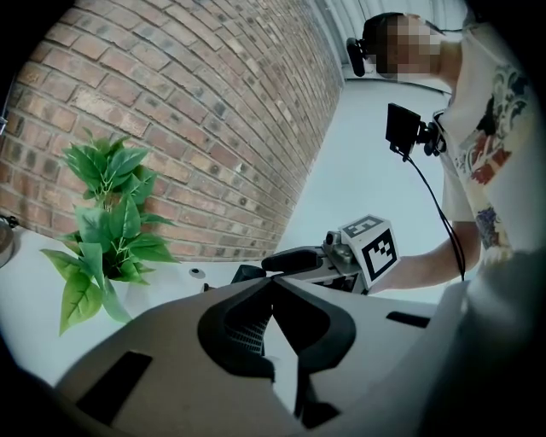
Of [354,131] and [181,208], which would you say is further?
[354,131]

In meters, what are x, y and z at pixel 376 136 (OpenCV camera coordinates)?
(0.743, -0.560, 0.681)

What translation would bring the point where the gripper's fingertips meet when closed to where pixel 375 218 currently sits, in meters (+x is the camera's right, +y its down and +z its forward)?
(0.147, -0.049, 0.052)

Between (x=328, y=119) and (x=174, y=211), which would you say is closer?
(x=174, y=211)

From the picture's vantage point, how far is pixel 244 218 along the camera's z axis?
0.57m

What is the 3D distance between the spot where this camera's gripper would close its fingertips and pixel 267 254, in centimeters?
74.8

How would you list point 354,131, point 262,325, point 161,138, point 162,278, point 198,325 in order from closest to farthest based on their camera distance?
point 198,325
point 262,325
point 161,138
point 162,278
point 354,131

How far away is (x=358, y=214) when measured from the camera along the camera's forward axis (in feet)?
2.19

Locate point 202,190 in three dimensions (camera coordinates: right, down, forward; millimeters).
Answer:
(-224, -81, 387)

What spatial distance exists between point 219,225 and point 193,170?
8.96 inches

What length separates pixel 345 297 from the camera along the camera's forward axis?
0.202 feet

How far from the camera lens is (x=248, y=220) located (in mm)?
594

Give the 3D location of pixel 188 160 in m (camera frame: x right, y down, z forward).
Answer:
(-0.240, -0.162, 0.321)

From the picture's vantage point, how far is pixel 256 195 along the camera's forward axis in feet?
1.89

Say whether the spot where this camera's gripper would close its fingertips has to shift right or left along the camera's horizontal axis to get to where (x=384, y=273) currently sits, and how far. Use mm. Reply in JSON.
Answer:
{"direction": "right", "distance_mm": 139}

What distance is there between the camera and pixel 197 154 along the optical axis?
1.092 ft

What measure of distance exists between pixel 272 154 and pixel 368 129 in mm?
819

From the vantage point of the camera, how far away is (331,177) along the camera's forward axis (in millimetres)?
803

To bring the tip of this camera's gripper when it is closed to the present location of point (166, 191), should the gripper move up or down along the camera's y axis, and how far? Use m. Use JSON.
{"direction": "up", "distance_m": 0.122}

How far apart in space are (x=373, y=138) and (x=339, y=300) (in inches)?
43.34

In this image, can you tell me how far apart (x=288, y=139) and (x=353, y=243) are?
63.2 cm

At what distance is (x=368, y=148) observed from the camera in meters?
0.70

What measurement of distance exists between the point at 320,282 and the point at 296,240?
69.0 centimetres

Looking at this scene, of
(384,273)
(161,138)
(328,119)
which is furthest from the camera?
(328,119)

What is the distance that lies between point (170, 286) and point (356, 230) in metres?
0.44

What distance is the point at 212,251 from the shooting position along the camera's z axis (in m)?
0.49

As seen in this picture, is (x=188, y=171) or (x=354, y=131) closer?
(x=188, y=171)
